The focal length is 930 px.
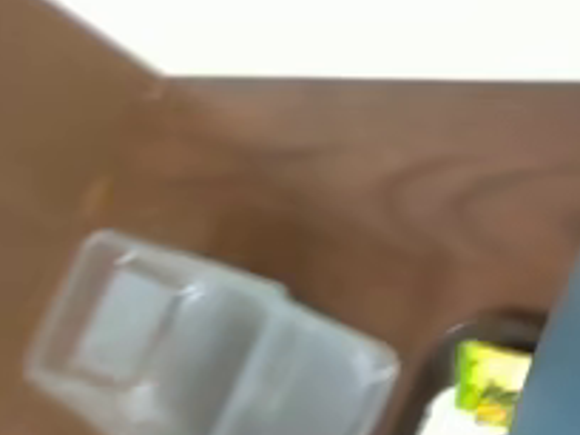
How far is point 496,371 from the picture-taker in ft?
1.718

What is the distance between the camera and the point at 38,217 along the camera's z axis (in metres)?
1.124

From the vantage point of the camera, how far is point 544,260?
0.558 m

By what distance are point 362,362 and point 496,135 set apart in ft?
0.612

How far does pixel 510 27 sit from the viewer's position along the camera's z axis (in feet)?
1.948

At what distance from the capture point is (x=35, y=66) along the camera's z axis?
1.102m

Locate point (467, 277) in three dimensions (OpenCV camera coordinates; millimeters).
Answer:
(119, 40, 604)

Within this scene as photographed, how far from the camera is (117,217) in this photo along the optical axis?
1.078 meters

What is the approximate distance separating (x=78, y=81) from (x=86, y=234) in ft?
0.579

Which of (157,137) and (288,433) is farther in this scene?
(157,137)

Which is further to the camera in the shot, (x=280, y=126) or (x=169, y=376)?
(x=280, y=126)

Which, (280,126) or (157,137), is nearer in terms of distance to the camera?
(280,126)

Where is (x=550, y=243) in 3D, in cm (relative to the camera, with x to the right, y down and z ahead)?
(16.3, 1.6, 56.0)

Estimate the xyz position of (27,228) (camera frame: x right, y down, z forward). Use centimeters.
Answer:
(-28.7, 1.4, 111.7)

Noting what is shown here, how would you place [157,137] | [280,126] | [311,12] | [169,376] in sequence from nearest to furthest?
1. [311,12]
2. [169,376]
3. [280,126]
4. [157,137]

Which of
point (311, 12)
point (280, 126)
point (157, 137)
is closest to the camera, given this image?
point (311, 12)

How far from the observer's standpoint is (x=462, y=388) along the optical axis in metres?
0.542

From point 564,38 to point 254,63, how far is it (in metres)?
0.446

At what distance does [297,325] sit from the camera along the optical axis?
0.577 metres

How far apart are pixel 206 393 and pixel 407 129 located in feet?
0.880

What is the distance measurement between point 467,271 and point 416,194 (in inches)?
3.92

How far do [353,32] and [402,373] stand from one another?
283 millimetres

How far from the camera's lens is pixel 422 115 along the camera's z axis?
730mm
